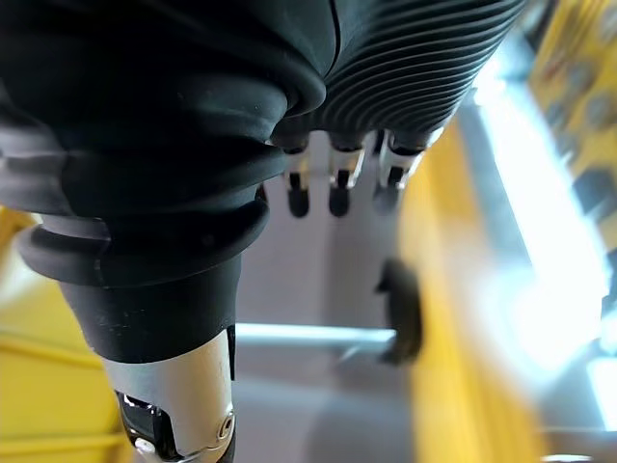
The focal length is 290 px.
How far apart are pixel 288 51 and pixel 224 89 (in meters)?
0.01

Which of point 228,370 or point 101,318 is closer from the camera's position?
point 101,318

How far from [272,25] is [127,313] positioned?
0.06 m

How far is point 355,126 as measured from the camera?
0.09 m

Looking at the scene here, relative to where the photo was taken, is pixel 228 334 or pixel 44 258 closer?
pixel 44 258

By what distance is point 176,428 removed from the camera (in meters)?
0.08

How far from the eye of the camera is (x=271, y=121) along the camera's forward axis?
0.201 feet

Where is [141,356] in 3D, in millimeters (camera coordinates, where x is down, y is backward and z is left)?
(28, -72, 40)

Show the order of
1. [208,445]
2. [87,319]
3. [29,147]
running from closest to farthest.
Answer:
[29,147]
[87,319]
[208,445]

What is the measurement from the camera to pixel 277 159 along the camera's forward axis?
0.219ft

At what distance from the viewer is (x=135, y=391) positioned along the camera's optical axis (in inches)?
3.05

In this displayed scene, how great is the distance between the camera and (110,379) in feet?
0.26

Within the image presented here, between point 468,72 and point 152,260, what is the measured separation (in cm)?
8.7

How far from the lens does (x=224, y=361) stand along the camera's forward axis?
0.09 metres

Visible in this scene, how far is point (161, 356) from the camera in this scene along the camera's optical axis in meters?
0.07

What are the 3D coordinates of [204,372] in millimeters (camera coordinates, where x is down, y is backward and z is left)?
(36, -81, 27)

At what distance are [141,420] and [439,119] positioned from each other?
0.13 m

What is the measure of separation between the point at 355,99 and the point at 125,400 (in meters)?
0.10

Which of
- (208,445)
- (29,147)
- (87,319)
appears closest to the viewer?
(29,147)

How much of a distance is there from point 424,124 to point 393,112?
0.054 ft

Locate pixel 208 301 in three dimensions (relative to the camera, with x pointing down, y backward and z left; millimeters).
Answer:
(15, -73, 24)

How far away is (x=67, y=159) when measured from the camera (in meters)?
0.05

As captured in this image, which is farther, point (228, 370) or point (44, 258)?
point (228, 370)
